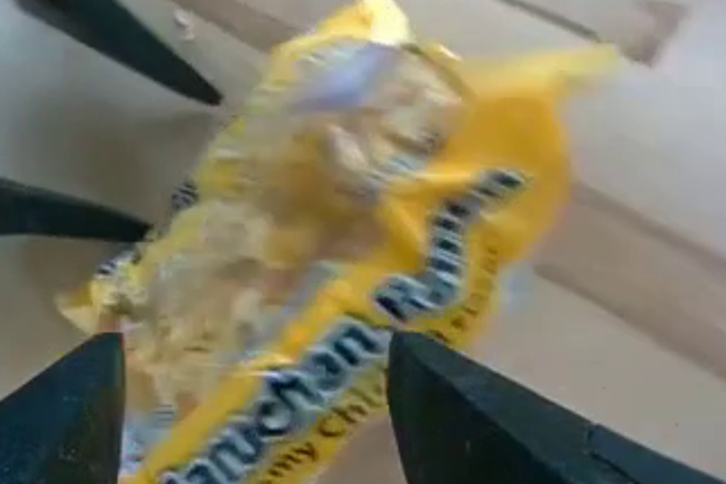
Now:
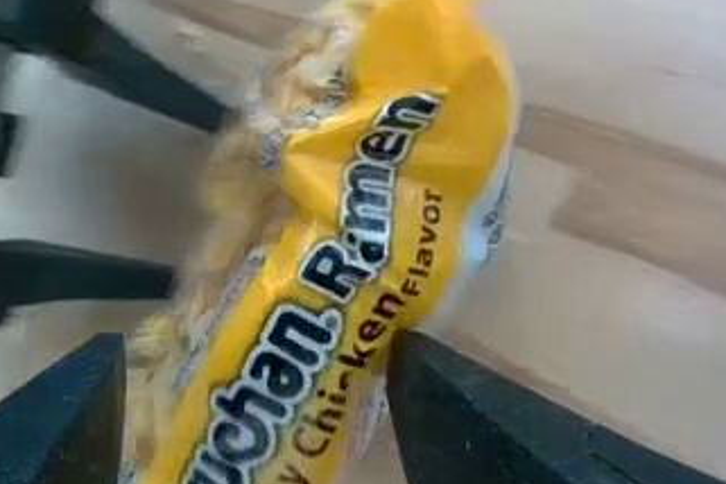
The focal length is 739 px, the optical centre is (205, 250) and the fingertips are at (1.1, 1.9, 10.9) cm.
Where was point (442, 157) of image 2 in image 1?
[507, 222]
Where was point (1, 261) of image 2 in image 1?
out of view
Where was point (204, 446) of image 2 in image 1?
[242, 417]
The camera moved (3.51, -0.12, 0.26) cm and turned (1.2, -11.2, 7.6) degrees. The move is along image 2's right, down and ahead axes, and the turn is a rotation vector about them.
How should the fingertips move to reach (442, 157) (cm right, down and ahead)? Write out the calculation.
In image 1: (507, 222)
Lens distortion: small
Without the rotation = (507, 222) rotated by (-1.2, 11.2, -7.6) degrees = (686, 181)
Disparity in x = 686 − 442 = 244 px
Pixels from centre = 686 − 205 = 481 px
Depth = (focal length × move right − pixels from centre × move ahead) / disparity = (739 × 3.51 − 481 × 0.26) / 244 = (2593.89 − 125.06) / 244 = 2468.83 / 244 = 10.1 cm
Right of the camera = (x − centre x) × depth / focal length = (442 − 205) × 10.1 / 739 = 3.2 cm
Down from the camera = (y − centre y) × depth / focal length = (157 − 250) × 10.1 / 739 = -1.3 cm
Offset = (right, down, depth) − fingertips = (3.2, -1.3, 10.1) − (1.1, 1.9, 10.9) = (2.1, -3.2, -0.8) cm
Between the fingers? no
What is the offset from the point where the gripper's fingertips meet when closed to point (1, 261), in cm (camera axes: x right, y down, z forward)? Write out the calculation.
In image 1: out of view, so can't triangulate
Estimated depth ≈ 20.0 cm
Right of the camera = (x − centre x) × depth / focal length = (1 − 205) × 20.0 / 739 = -5.5 cm
Down from the camera = (y − centre y) × depth / focal length = (261 − 250) × 20.0 / 739 = 0.3 cm
Offset = (right, down, depth) − fingertips = (-5.5, 0.3, 20.0) − (1.1, 1.9, 10.9) = (-6.6, -1.6, 9.1) cm
Between the fingers? no
